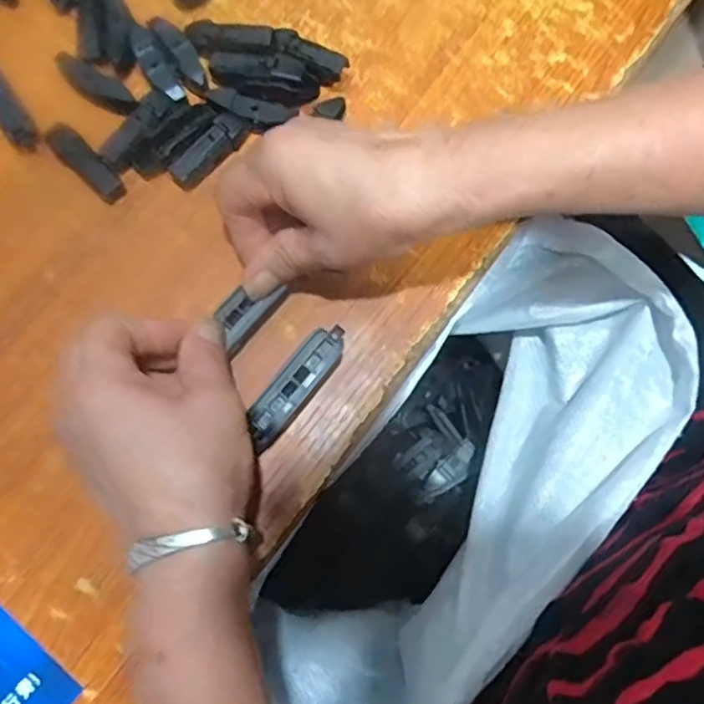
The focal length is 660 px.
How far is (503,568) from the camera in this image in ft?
1.150

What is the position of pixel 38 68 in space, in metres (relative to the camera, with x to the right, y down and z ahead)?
(-0.183, -0.166, 0.388)

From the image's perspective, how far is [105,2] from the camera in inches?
14.96

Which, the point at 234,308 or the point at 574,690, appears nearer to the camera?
the point at 574,690

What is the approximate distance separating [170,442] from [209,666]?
0.086 metres

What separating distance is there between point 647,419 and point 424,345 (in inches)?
5.32

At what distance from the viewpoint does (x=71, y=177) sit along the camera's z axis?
0.376m

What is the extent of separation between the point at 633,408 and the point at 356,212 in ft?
0.662

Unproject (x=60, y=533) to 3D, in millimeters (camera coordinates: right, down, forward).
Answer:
(-147, 91, 335)

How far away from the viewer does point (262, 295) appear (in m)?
0.336

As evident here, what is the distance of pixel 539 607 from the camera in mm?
314

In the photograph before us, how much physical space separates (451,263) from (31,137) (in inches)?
9.73

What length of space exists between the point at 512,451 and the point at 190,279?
21.7 cm

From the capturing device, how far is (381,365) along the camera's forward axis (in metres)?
0.353

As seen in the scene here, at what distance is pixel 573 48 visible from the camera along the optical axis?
1.274ft

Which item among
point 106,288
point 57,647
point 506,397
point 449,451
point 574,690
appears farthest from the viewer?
point 449,451

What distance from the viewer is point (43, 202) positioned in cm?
37.4

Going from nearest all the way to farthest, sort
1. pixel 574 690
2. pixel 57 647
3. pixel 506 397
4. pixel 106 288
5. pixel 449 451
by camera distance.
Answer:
pixel 574 690, pixel 57 647, pixel 106 288, pixel 506 397, pixel 449 451

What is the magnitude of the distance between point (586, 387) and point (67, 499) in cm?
28.7

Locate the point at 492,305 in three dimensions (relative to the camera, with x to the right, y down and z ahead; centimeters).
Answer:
(9.3, -3.1, 43.9)

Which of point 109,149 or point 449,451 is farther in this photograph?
point 449,451

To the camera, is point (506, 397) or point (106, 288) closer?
point (106, 288)

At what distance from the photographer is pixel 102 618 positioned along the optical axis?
1.074 ft
